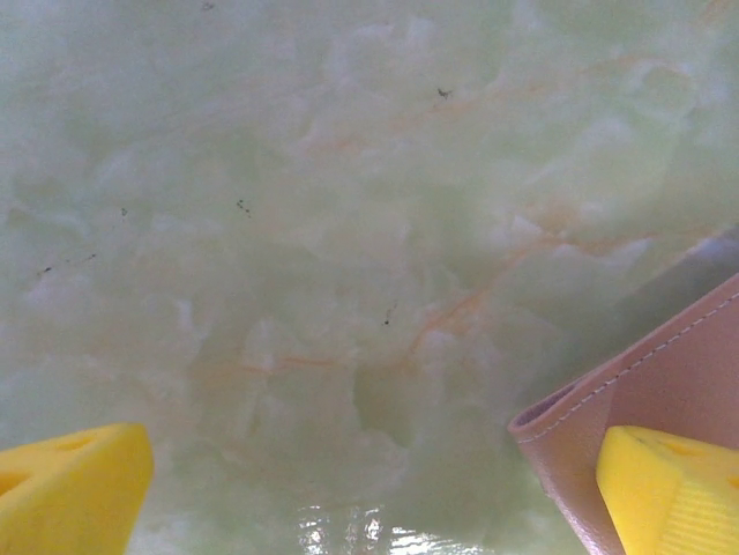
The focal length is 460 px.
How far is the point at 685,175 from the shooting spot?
0.101m

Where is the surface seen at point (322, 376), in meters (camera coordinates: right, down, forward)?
(-0.011, 0.023, 0.105)

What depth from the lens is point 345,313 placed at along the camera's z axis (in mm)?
105

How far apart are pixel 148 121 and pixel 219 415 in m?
0.072

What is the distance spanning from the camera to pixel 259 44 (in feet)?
0.348

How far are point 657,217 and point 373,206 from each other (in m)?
0.064

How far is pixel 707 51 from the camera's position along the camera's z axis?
100mm

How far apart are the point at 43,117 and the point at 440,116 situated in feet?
0.314

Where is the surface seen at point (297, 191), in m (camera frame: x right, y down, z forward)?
(-0.017, -0.020, 0.106)

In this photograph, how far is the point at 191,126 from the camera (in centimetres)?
10.7

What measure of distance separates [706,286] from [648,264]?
0.045ft

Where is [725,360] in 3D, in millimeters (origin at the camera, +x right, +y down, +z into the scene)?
(72, 17, 91)

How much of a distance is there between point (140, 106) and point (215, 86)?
19 millimetres

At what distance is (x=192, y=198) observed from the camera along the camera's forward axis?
0.351 feet

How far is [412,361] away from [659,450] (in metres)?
0.049

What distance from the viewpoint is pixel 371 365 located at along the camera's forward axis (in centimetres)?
10.5

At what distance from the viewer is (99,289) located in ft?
0.355

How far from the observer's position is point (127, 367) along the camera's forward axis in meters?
0.108
